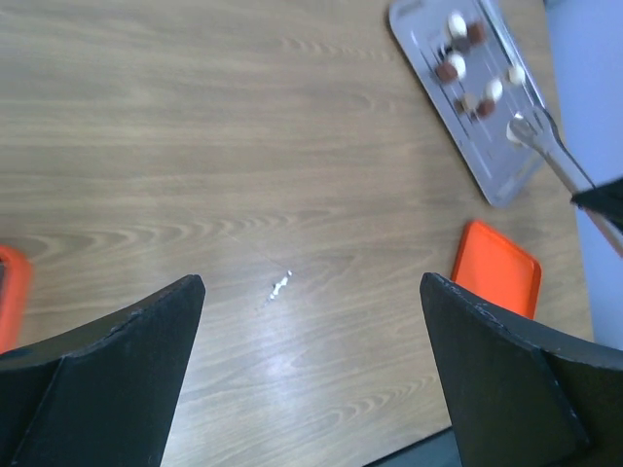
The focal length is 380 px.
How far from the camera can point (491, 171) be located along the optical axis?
0.618 meters

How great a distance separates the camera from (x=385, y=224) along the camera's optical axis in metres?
0.508

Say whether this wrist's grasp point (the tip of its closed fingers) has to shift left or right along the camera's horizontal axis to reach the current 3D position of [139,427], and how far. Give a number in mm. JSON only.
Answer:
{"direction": "left", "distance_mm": 43}

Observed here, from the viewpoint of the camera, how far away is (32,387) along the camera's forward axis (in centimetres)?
6.1

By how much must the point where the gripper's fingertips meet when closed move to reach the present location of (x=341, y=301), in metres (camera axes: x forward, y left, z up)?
(0.316, -0.034, -0.061)

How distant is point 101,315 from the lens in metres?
0.345

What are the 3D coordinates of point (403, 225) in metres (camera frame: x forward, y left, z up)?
(0.523, -0.122, 0.015)

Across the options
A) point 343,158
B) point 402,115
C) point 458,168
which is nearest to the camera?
point 343,158

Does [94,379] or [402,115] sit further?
[402,115]

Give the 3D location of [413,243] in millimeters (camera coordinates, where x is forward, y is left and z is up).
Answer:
(527, -136, -10)

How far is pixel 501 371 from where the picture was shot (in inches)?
3.33

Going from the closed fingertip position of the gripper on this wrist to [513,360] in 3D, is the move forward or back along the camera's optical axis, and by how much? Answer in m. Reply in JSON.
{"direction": "back", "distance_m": 0.070}

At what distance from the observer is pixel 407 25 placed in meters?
0.561

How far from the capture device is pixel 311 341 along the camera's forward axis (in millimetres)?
442

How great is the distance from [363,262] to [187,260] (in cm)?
21.6

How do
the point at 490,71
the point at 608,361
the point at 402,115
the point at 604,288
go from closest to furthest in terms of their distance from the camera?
1. the point at 608,361
2. the point at 402,115
3. the point at 490,71
4. the point at 604,288

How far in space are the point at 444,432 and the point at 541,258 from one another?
350 mm

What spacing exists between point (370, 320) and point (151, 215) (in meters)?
0.286

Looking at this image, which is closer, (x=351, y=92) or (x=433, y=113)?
(x=351, y=92)

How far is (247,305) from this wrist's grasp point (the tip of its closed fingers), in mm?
275

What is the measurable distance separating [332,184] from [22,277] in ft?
1.061

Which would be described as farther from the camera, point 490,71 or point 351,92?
point 490,71

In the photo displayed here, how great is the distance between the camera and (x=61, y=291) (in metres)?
0.332

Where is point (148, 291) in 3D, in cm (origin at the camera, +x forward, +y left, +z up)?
(36.5, 16.1, -5.3)

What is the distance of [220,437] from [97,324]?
1.130ft

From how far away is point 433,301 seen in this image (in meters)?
0.134

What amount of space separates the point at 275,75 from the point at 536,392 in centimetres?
44.9
